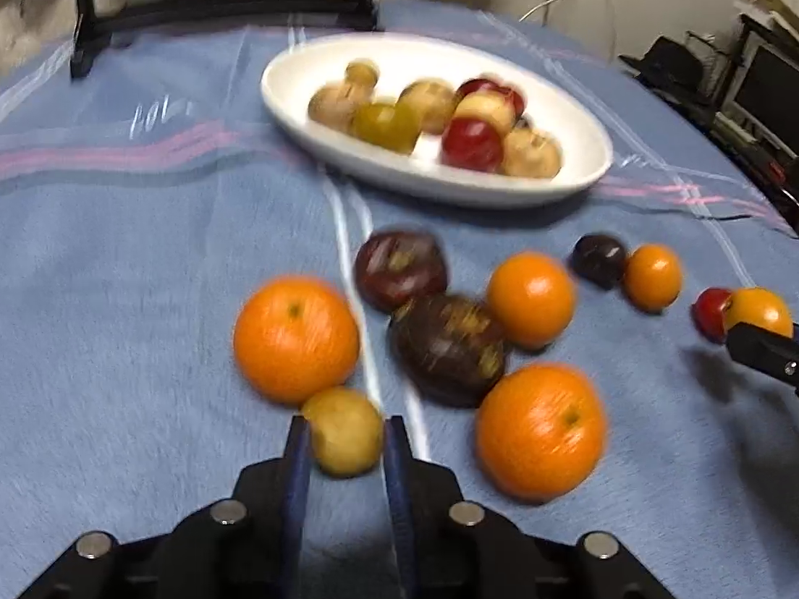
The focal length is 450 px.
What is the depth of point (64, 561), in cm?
5.9
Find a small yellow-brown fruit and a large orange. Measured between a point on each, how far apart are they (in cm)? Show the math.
Small yellow-brown fruit: pixel (346, 422), depth ≈ 13.3 cm
Large orange: pixel (294, 337), depth ≈ 14.3 cm
Gap across the image ≈ 3.1 cm
Depth gap = 14.3 - 13.3 = 1.0 cm
Total distance = sqrt(gap across the image^2 + depth gap^2) = sqrt(3.1^2 + 1.0^2) = 3.3 cm
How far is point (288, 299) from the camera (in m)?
0.15
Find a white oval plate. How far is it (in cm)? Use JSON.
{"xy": [294, 76], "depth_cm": 30.3}
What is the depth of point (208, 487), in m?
0.14
